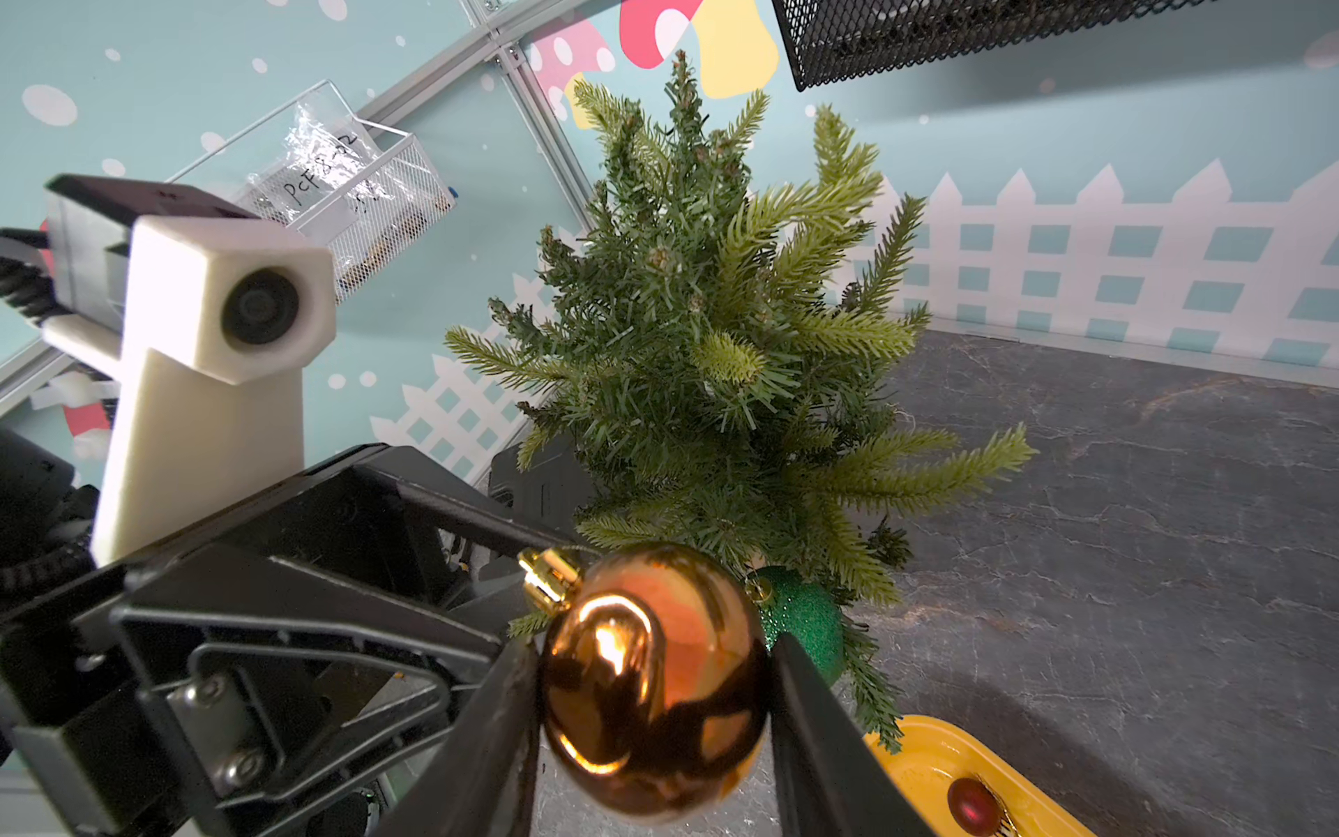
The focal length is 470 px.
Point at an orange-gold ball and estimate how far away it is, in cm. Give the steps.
Location: (653, 669)
Edges: (540, 681), (764, 684)
Apparent size = sqrt((764 - 540)^2 + (684 - 681)^2) = 224 px
Physical size ≈ 3.7 cm
Distance = focal length * physical size / apparent size = 470 * 3.7 / 224 = 7.8 cm
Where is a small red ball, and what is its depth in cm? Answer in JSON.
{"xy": [973, 806], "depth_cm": 29.8}
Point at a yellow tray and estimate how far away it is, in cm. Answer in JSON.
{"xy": [941, 754], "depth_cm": 31.8}
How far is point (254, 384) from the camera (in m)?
0.13
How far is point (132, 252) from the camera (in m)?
0.10
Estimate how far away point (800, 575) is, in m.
0.22
